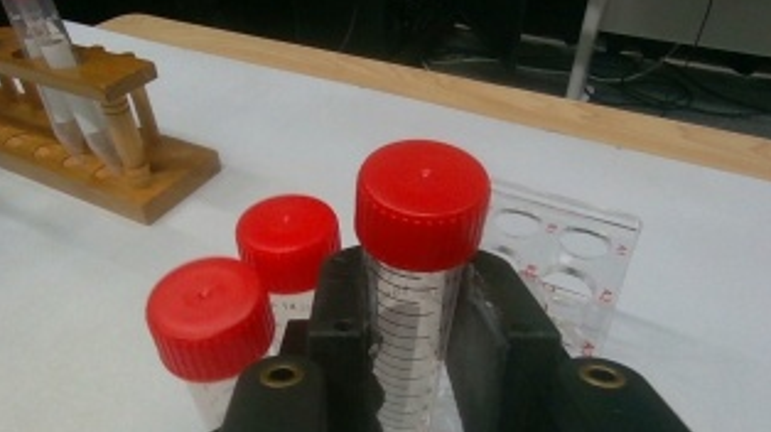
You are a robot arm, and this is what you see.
Q: check: width of the red cap at pixel (421,195) < 4 centimeters?
A: Yes
